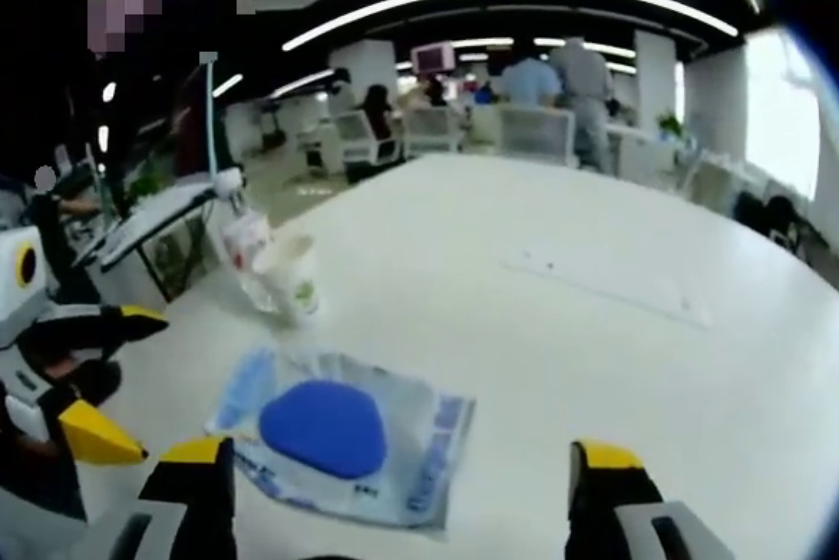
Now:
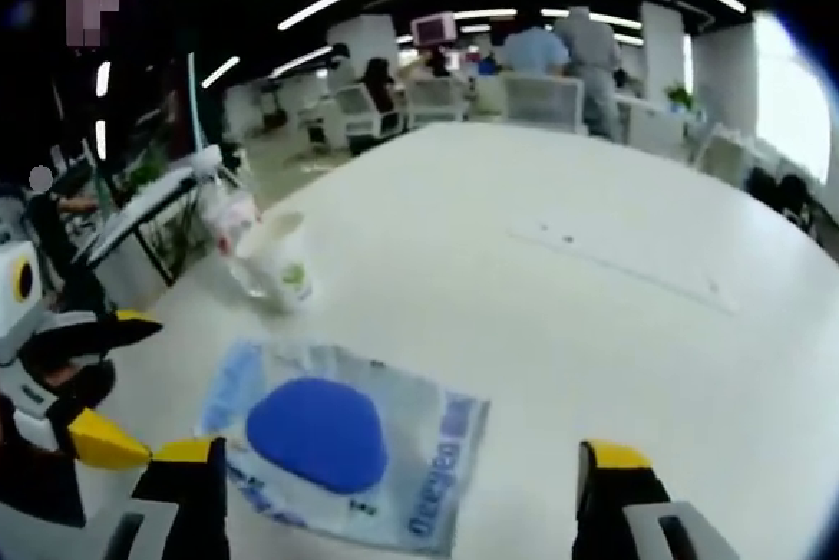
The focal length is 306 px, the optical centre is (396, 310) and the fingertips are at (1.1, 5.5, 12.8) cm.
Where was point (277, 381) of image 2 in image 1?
[288, 383]
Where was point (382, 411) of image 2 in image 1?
[382, 408]
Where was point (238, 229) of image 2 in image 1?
[255, 247]
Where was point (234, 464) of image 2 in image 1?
[246, 456]
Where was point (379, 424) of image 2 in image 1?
[380, 419]
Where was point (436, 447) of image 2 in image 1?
[431, 437]
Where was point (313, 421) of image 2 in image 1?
[321, 417]
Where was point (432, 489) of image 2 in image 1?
[428, 472]
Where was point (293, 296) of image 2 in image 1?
[302, 311]
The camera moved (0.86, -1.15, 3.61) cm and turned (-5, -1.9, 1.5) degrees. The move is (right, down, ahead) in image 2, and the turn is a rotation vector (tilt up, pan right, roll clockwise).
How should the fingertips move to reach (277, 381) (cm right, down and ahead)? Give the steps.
Same point in image 1: (288, 383)
Lens distortion: small
Without the rotation = (288, 383) rotated by (5, 1.9, -1.5) degrees = (303, 357)
Parallax in x = 303 - 277 = 26 px
Pixels from centre = 303 - 396 = -93 px
Depth = (focal length * move right - pixels from centre * move ahead) / parallax = (306 * 0.86 - (-93) * 3.61) / 26 = (263.16 - (-335.73)) / 26 = 598.89 / 26 = 23.0 cm
Right of the camera ~ -9.6 cm
Down from the camera ~ 5.7 cm
Offset = (right, down, depth) - fingertips = (-9.6, 5.7, 23.0) - (1.1, 5.5, 12.8) = (-10.7, 0.2, 10.2) cm
Would the fingertips close on that exact spot? no
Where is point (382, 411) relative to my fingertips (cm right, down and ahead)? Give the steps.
Same point in image 1: (382, 408)
Lens distortion: small
Without the rotation = (382, 408) rotated by (5, 1.9, -1.5) degrees = (395, 379)
Parallax in y = 379 - 411 = -32 px
Pixels from centre = 379 - 310 = 69 px
Depth = (focal length * move down - pixels from centre * move ahead) / parallax = (306 * (-1.15) - 69 * 3.61) / (-32) = (-351.9 - 249.09) / (-32) = -600.99 / (-32) = 18.8 cm
Right of the camera ~ -0.9 cm
Down from the camera ~ 6.4 cm
Offset = (right, down, depth) - fingertips = (-0.9, 6.4, 18.8) - (1.1, 5.5, 12.8) = (-2.0, 0.9, 6.0) cm
Would the fingertips close on that exact spot? no
